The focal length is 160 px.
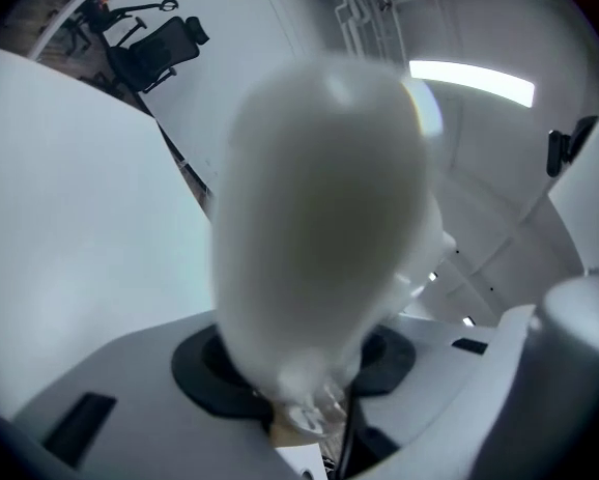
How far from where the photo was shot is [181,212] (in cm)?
29.9

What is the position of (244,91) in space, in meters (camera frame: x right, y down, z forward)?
(-0.720, -1.957, 1.478)

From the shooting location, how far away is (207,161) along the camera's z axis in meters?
1.947

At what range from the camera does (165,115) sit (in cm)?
125.0

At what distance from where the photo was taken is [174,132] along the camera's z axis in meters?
1.459

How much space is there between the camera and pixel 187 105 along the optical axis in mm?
1299

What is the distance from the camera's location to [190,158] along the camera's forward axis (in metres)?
1.797

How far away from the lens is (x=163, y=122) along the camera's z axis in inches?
51.11

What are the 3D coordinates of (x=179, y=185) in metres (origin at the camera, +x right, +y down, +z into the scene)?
(-0.308, -0.139, 0.324)

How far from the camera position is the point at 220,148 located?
1901mm

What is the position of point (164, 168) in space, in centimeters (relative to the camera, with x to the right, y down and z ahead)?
(-32.6, -16.9, 27.8)

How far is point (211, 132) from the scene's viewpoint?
169.1cm
